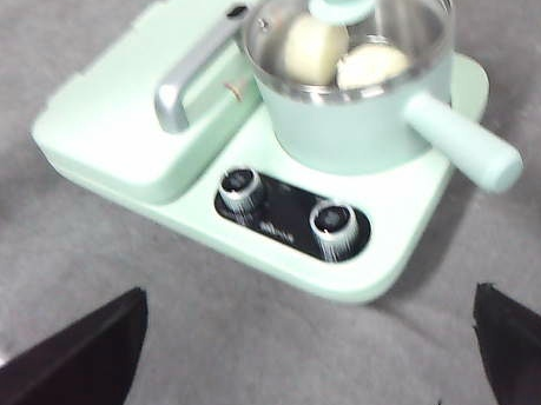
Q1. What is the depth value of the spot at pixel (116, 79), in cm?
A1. Roughly 50.1 cm.

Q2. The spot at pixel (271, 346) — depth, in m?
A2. Roughly 0.406 m.

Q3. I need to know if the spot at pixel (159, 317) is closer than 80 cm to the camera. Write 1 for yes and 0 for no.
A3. 1

